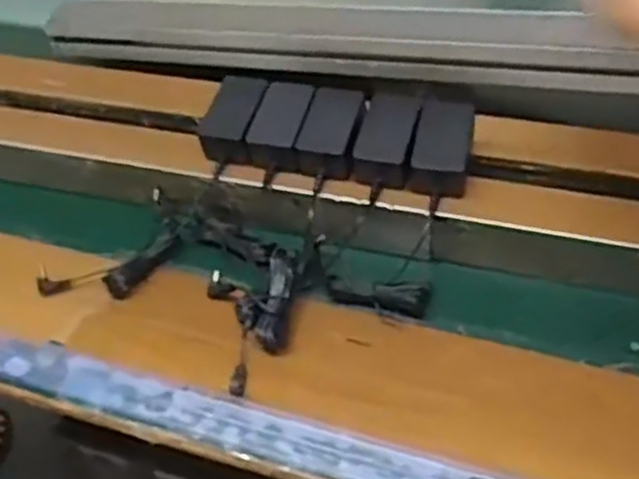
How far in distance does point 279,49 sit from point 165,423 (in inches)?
14.74

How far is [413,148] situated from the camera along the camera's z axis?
0.578 metres

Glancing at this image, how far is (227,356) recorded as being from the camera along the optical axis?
55.5 cm

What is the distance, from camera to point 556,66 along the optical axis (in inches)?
25.11

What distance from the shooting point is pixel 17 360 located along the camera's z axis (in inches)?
22.63

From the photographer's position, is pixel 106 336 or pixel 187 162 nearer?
pixel 106 336

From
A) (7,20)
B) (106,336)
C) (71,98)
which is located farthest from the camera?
(7,20)

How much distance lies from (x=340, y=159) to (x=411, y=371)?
0.568 feet

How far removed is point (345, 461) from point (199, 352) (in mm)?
135

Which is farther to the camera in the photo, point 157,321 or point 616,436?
point 157,321

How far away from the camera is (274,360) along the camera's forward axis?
1.833ft

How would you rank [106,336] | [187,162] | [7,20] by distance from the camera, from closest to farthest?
1. [106,336]
2. [187,162]
3. [7,20]

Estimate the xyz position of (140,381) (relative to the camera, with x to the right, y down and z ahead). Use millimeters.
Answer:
(-127, 100, 550)

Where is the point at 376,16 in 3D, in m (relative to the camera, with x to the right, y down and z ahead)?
(0.053, -0.205, 0.694)

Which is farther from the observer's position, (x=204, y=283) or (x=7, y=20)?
(x=7, y=20)

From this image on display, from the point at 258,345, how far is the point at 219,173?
0.508 feet

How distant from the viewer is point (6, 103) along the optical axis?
0.765 m

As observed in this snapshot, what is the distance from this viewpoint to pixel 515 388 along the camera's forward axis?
541 mm

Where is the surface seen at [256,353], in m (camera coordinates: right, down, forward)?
(-0.045, 0.082, 0.558)

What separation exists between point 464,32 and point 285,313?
0.300 metres

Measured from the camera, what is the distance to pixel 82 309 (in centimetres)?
60.7

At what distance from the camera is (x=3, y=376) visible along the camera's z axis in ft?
1.853

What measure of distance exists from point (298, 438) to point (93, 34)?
1.602 feet
